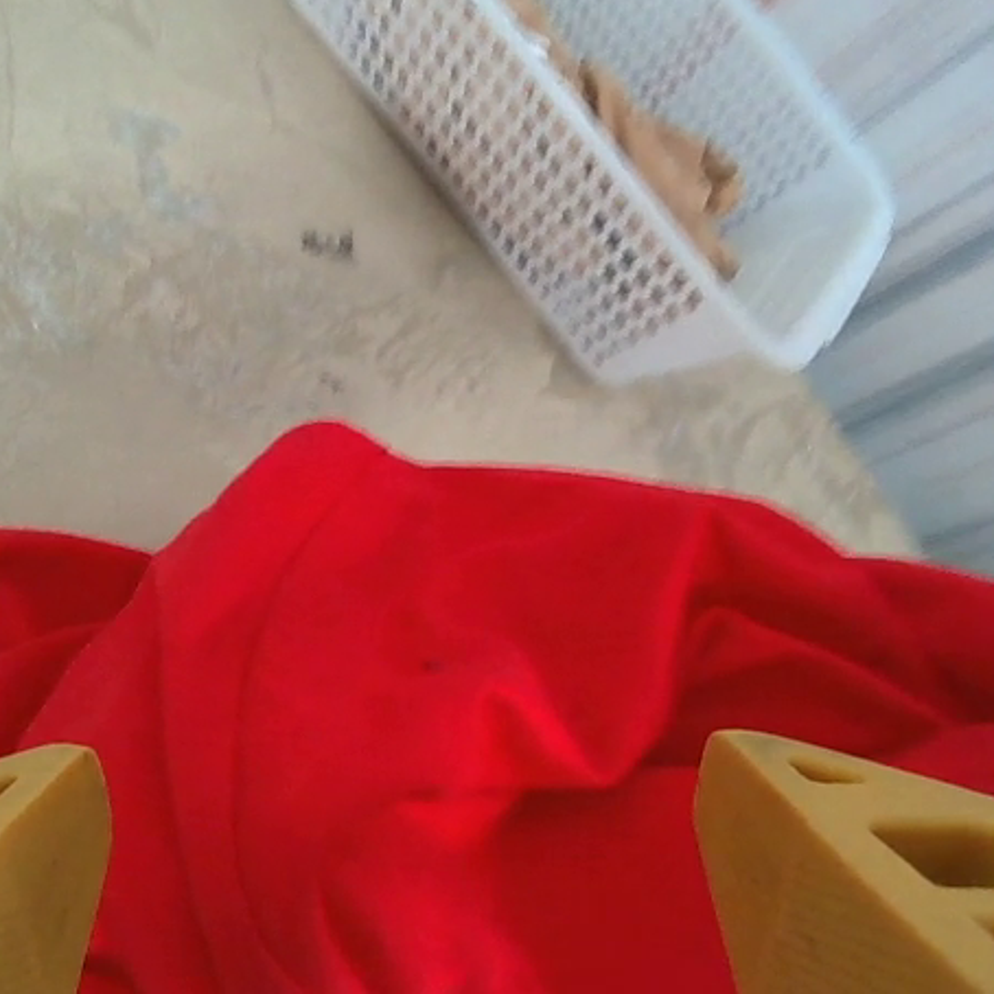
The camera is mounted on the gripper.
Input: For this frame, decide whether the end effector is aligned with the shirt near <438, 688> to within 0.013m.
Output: No
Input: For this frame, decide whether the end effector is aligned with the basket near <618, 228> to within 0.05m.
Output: No
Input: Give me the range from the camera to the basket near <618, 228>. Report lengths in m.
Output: 0.374
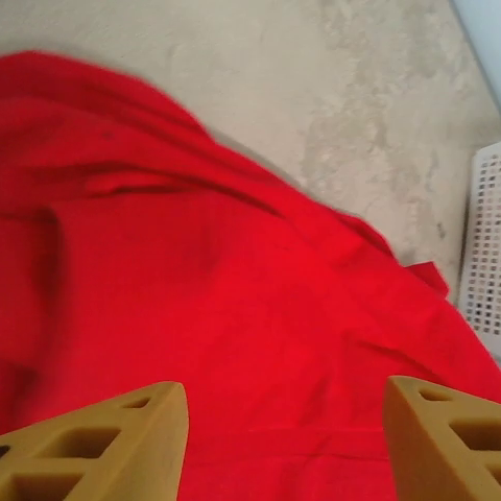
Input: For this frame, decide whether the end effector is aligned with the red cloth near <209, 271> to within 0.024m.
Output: No
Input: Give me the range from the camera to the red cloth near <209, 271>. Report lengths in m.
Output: 0.224
